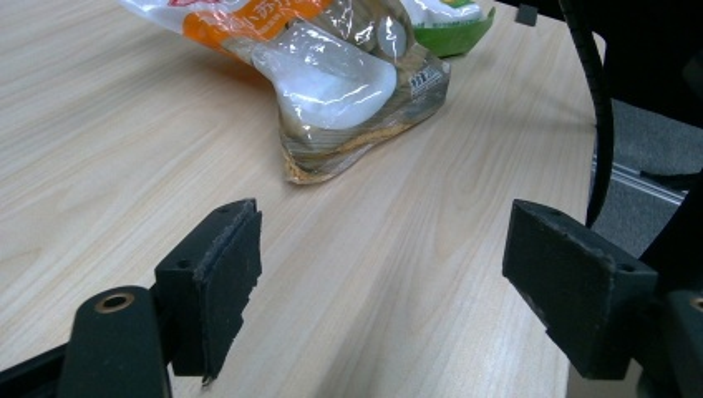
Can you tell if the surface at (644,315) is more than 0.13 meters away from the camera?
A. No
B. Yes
A
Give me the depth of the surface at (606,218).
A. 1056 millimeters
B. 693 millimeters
A
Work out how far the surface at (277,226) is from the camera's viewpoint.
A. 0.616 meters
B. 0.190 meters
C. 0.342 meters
B
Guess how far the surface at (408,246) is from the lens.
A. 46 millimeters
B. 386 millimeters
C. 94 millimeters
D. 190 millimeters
D
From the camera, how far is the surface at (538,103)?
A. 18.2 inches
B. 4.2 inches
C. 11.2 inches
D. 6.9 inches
C
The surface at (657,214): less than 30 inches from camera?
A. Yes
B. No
B
